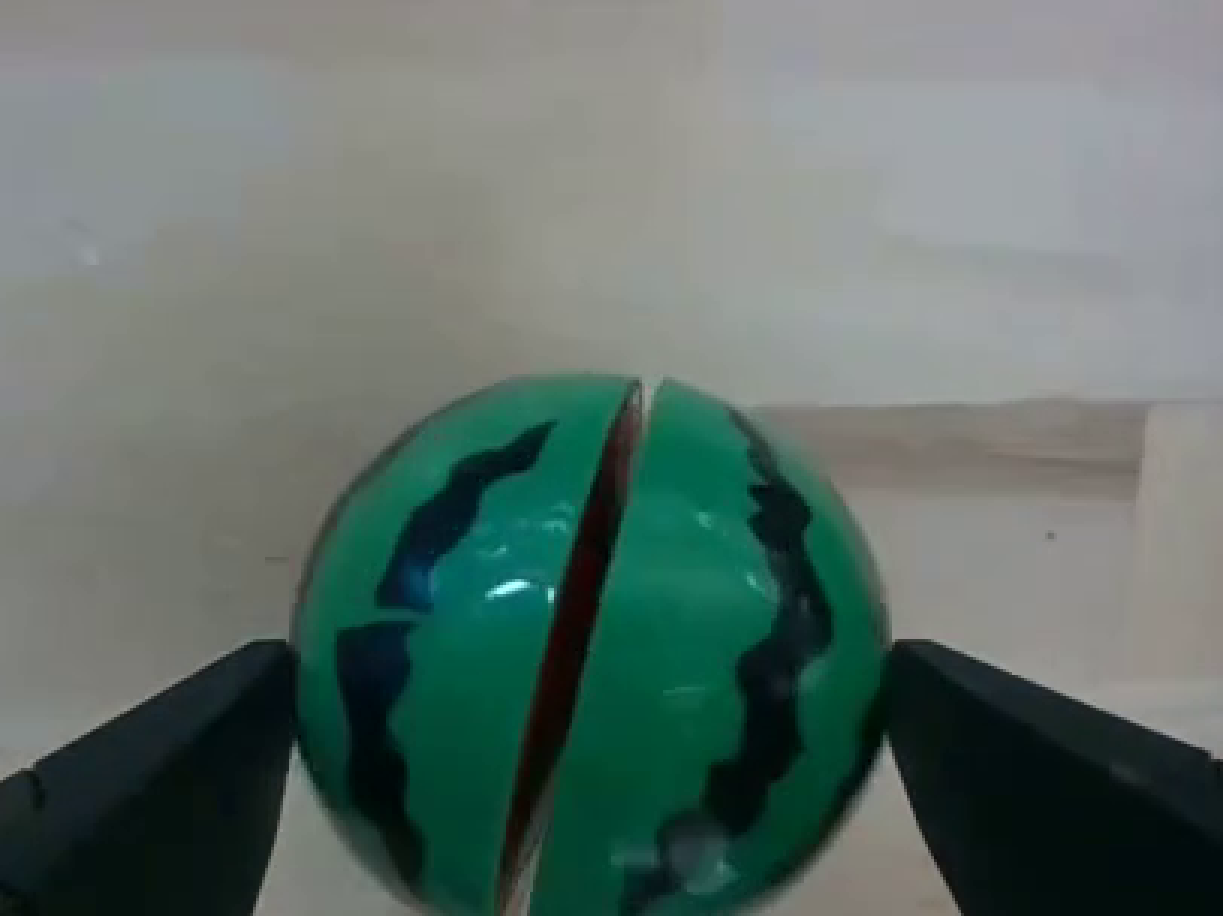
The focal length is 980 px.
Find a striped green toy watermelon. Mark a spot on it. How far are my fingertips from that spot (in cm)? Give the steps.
Where the fingertips would meet: at (622, 680), depth ≈ 10.9 cm
Striped green toy watermelon: at (591, 670), depth ≈ 8.3 cm
Forward = object depth − fingertip depth = 8.3 − 10.9 = -2.6 cm
Right of the fingertips ≈ -0.5 cm
Down from the fingertips ≈ -0.5 cm
Distance = √(forward² + right² + down²) = √((-2.6)² + (-0.5)² + (-0.5)²) = 2.7 cm
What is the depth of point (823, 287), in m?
0.134
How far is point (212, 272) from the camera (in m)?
0.124
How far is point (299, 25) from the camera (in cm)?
11.9
